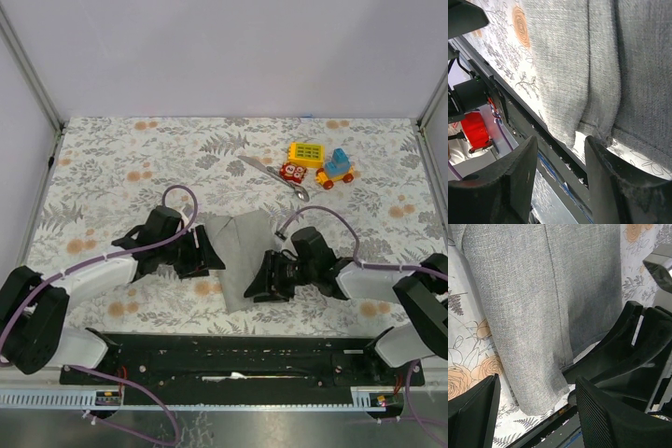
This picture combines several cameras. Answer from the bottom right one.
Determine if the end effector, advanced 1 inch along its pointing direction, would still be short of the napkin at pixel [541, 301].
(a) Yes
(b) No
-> (a)
